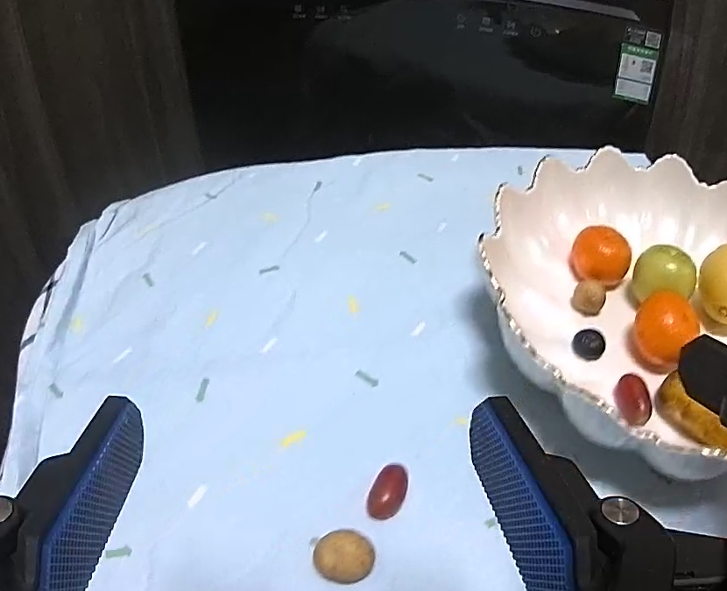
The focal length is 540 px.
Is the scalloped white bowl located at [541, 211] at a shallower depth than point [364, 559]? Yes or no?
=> no
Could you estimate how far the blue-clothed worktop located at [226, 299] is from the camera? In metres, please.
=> approximately 0.363 m
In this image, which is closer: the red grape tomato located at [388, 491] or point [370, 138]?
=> the red grape tomato located at [388, 491]
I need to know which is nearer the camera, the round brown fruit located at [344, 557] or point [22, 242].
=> the round brown fruit located at [344, 557]
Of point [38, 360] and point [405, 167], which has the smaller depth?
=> point [38, 360]
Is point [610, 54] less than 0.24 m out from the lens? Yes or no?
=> no
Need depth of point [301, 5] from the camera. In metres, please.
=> approximately 0.552 m
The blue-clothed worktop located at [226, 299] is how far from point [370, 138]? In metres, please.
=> approximately 0.370 m
